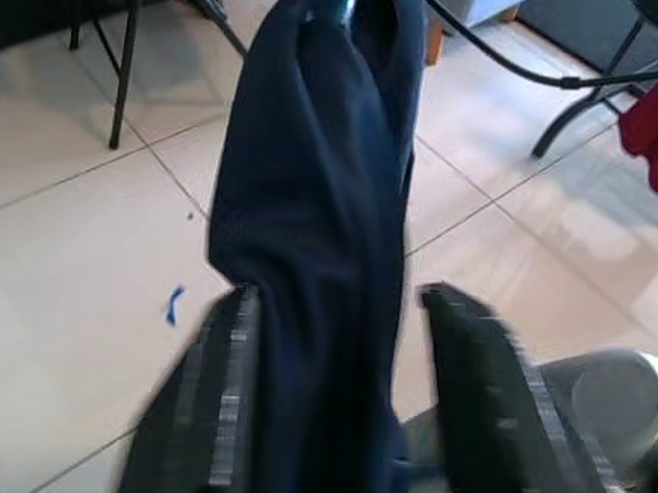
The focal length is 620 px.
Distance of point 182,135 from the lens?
1.241 m

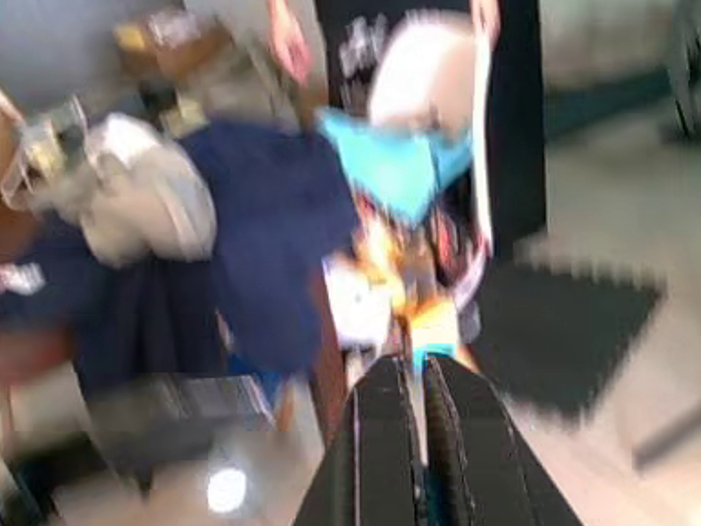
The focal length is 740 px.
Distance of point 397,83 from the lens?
1.154 m

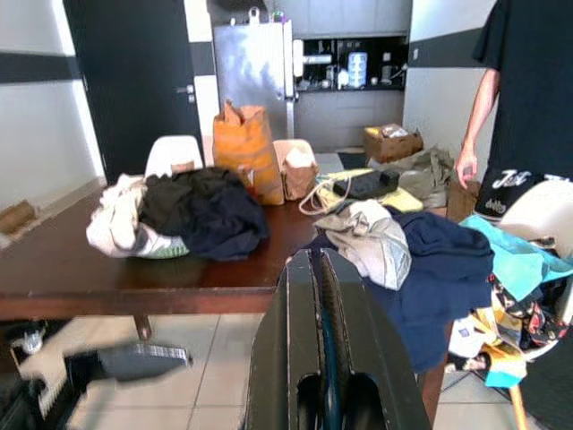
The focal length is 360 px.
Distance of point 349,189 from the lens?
0.935 m

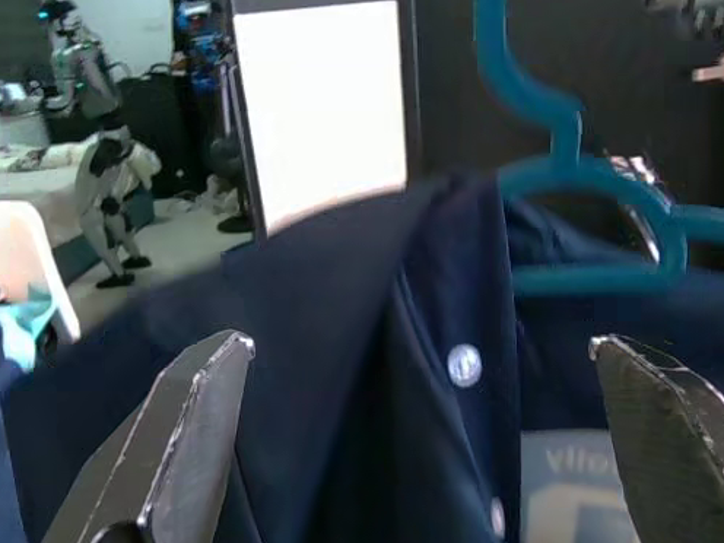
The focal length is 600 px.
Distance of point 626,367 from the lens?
0.097 m

